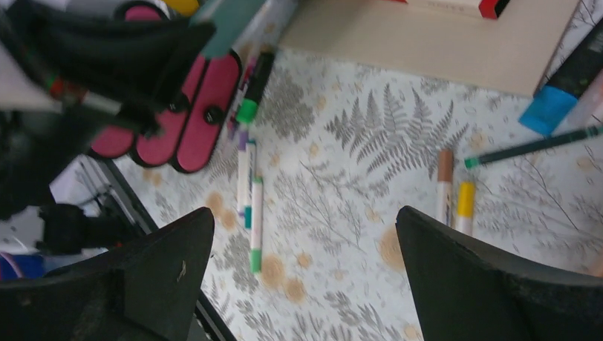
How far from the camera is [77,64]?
193mm

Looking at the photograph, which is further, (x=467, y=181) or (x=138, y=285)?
(x=467, y=181)

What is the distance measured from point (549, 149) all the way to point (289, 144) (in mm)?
272

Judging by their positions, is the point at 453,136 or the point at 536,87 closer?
the point at 536,87

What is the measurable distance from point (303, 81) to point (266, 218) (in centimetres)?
18.6

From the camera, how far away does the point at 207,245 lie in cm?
14.1

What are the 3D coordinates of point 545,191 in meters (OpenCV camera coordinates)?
(0.196, 0.017, 0.251)

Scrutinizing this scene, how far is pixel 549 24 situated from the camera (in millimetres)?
255

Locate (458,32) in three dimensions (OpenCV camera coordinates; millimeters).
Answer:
(147, -130, 297)

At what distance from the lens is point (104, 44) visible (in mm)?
204

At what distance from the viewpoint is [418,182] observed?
1.026 ft

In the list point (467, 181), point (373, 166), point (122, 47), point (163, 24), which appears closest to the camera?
point (122, 47)

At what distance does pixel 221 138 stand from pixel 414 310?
0.358 metres

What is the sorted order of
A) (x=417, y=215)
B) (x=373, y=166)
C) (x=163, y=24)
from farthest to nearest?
(x=373, y=166), (x=163, y=24), (x=417, y=215)

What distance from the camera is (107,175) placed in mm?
722

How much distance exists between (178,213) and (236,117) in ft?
0.657

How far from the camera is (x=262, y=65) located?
0.455m

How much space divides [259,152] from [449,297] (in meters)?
0.375

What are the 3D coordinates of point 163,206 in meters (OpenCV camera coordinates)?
(-0.244, 0.064, 0.571)

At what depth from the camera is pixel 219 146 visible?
503 millimetres

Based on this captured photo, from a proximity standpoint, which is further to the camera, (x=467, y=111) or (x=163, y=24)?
(x=467, y=111)

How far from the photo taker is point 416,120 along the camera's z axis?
0.324 metres

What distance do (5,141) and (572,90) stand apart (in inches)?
15.86
